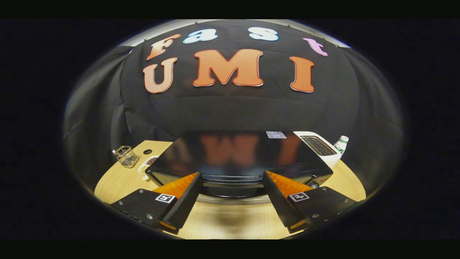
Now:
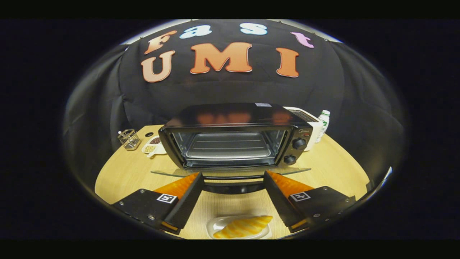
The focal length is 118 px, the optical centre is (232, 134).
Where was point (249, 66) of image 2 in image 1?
[260, 79]
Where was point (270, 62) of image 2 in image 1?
[283, 73]
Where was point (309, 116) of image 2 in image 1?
[325, 143]
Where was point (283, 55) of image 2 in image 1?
[298, 65]
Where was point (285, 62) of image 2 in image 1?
[300, 74]
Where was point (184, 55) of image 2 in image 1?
[187, 63]
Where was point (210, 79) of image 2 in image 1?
[215, 93]
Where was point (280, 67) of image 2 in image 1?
[294, 81]
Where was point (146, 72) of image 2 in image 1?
[147, 81]
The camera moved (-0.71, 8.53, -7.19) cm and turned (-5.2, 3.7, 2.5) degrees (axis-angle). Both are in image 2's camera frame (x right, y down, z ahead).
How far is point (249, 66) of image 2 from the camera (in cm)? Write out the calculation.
Same point in image 1: (260, 79)
Lens distortion: too large to triangulate
Depth by eye: about 62.8 cm
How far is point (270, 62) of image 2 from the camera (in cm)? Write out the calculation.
Same point in image 1: (283, 73)
Lens distortion: too large to triangulate
Depth by eye: about 58.8 cm
